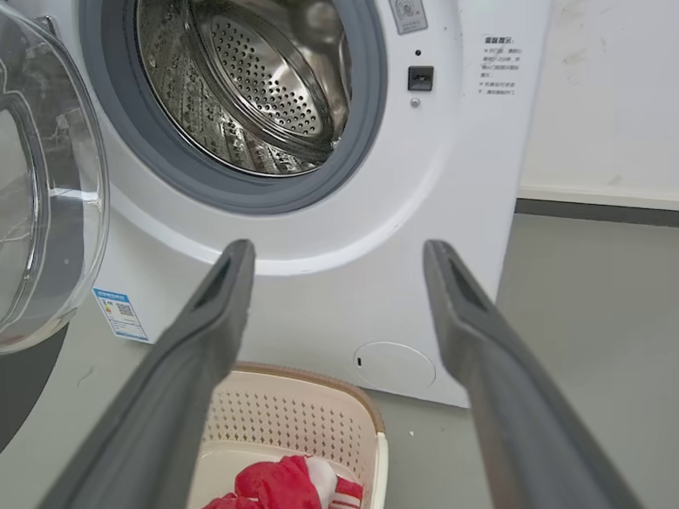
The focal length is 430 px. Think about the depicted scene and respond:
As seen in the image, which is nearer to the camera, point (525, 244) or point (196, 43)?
point (196, 43)

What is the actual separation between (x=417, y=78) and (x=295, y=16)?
45.3 centimetres

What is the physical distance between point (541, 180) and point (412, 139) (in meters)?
0.69

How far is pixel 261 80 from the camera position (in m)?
0.80

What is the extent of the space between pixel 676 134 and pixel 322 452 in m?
0.91

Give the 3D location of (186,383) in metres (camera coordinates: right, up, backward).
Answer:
(-0.026, -0.022, -0.073)

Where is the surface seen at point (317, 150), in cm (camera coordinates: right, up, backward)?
(-4.4, 20.2, -82.1)

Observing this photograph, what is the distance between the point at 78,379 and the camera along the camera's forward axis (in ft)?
2.40

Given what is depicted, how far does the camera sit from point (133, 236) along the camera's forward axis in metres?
0.58

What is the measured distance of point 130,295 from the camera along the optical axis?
66.9cm

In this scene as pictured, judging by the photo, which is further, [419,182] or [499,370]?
[419,182]

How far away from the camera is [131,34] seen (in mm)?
485

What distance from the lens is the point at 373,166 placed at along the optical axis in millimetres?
448

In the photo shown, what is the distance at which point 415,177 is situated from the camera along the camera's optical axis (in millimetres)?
438

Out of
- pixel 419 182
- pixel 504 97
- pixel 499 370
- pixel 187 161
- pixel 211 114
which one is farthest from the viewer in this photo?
pixel 211 114

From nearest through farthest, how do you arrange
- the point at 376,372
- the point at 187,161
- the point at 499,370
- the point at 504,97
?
the point at 499,370
the point at 504,97
the point at 187,161
the point at 376,372

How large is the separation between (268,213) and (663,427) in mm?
623

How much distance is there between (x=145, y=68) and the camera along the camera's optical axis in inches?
20.55

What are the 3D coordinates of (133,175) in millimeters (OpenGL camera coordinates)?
(-265, 102, -541)

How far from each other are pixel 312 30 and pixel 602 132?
637mm

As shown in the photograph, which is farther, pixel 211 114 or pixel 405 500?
pixel 211 114

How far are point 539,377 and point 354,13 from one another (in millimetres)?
366

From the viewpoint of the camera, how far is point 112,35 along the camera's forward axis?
1.491ft
